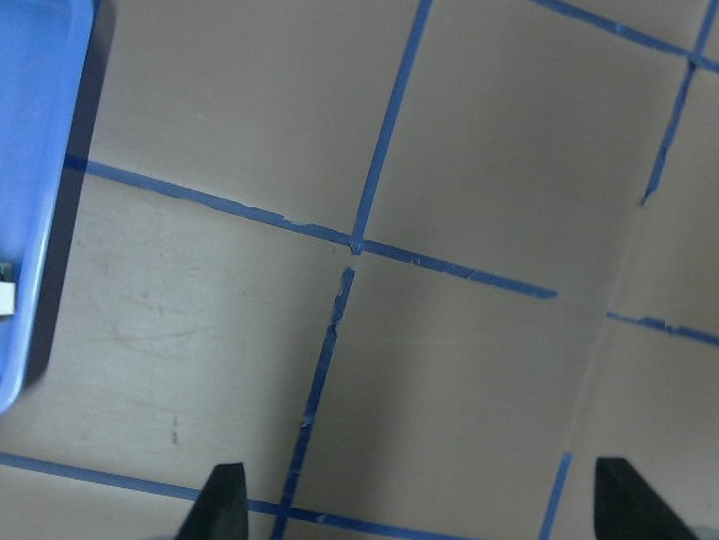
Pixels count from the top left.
Prompt: is pixel x=278, y=148 closer than 30 centimetres to the camera
A. Yes B. No
Response: B

Prompt: How much distance separates the camera from pixel x=351, y=280?
A. 103.2 centimetres B. 47.8 centimetres
Response: B

Prompt: distance camera pixel x=254, y=331
A. 22.6 centimetres B. 10.8 centimetres C. 47.1 centimetres D. 98.4 centimetres
Response: C

Prompt: Could you estimate how far pixel x=594, y=334 is from the camera?
A. 91.4 centimetres B. 51.4 centimetres
Response: B

Prompt: Tell me how far into the scene pixel x=197, y=455 sits, measured from the camera.
A. 104.4 centimetres B. 47.5 centimetres
Response: B

Prompt: What's the depth to pixel x=128, y=238?
A. 23.6 centimetres B. 45.0 centimetres
Response: B

Prompt: How far is pixel x=436, y=517 from me, looking through this camera?
A. 181.7 centimetres B. 96.2 centimetres C. 51.0 centimetres D. 27.0 centimetres
Response: C

Prompt: need distance pixel x=351, y=280 to pixel x=197, y=455
A. 47.6 centimetres B. 19.2 centimetres C. 30.2 centimetres
Response: B

